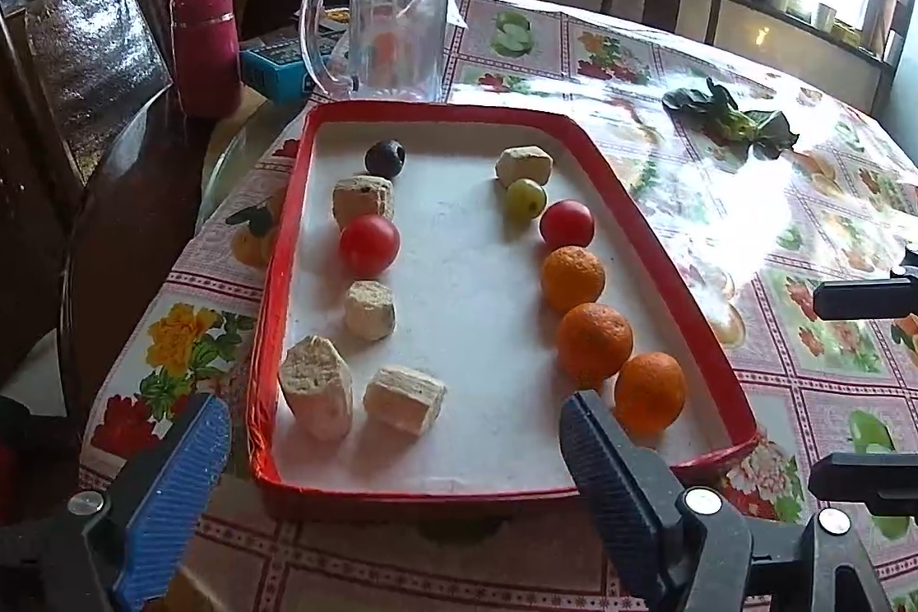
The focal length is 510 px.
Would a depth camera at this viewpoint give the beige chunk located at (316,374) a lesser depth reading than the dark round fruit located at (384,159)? yes
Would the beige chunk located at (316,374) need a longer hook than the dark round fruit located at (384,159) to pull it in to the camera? no
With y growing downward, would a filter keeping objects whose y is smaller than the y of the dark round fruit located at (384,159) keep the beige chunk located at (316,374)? no
